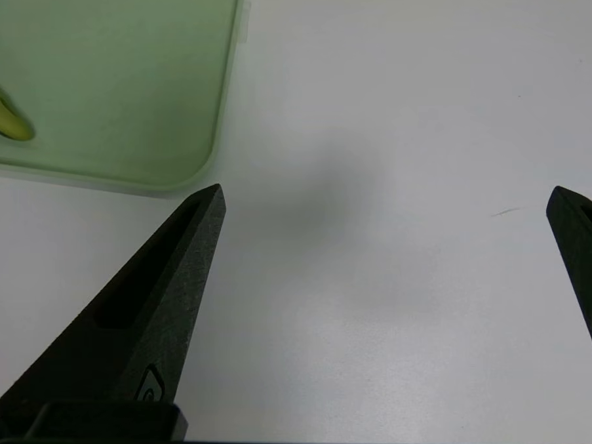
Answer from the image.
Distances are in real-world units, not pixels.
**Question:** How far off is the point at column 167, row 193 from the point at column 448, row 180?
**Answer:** 184 mm.

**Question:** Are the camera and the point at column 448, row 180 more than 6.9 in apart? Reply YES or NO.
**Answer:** YES.

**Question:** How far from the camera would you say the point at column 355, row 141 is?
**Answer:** 283 mm.

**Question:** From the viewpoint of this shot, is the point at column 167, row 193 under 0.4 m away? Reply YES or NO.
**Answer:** YES.

